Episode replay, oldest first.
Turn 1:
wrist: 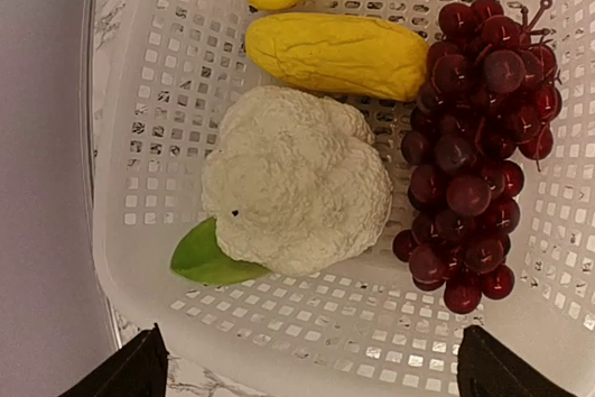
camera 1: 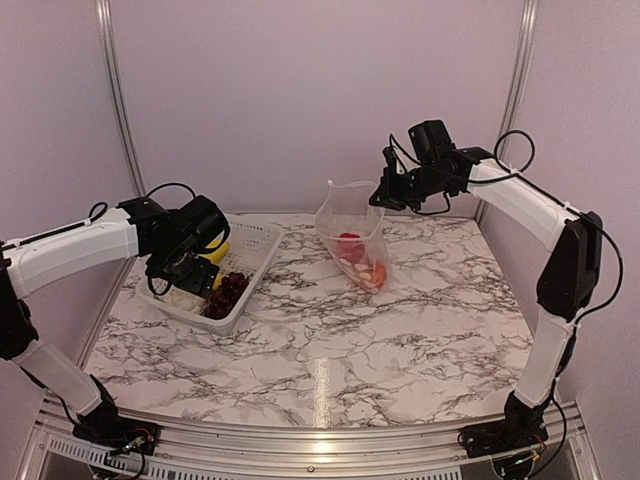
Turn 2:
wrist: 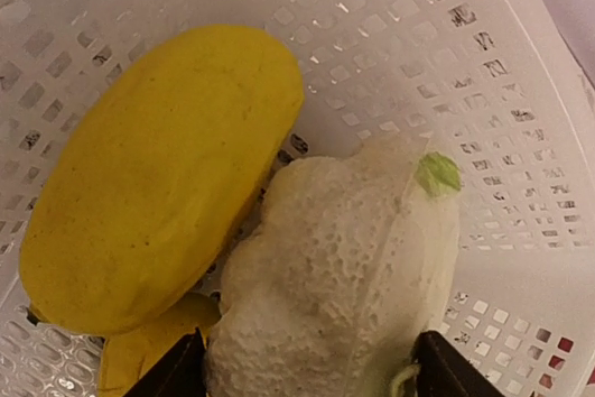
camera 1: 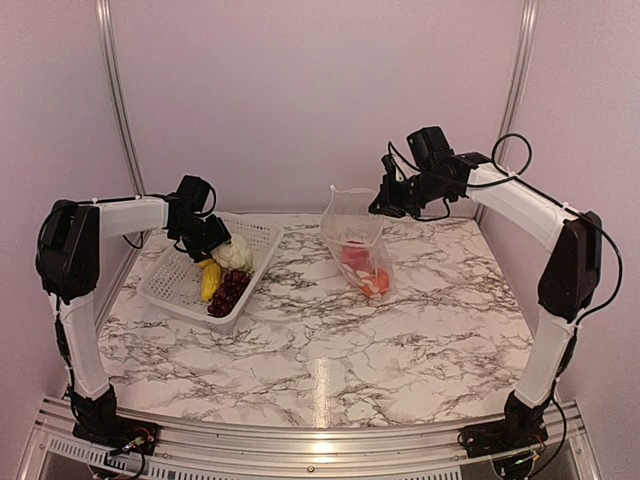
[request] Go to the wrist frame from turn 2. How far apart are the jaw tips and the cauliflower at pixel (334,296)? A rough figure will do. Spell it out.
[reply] Three centimetres.
